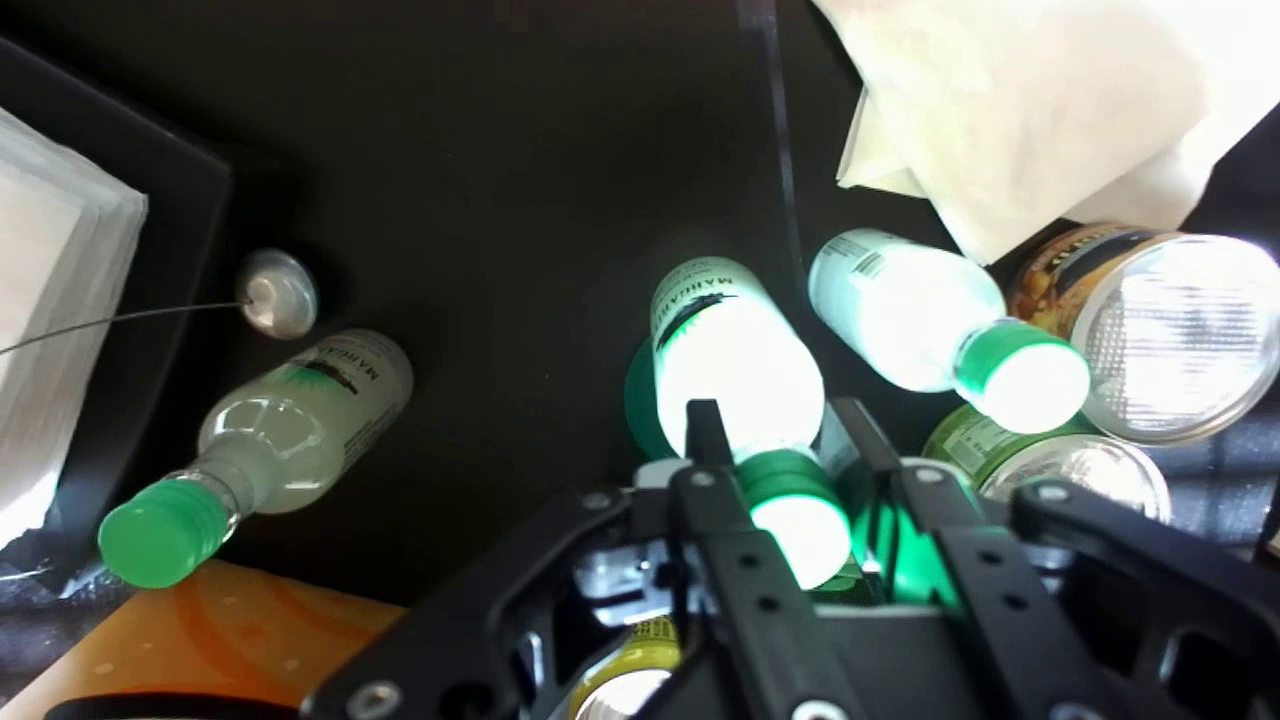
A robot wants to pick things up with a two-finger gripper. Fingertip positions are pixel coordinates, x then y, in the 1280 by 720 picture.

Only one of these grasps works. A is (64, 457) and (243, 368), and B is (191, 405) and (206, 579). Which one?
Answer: B

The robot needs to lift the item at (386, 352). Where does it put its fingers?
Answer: [[155, 449], [268, 539]]

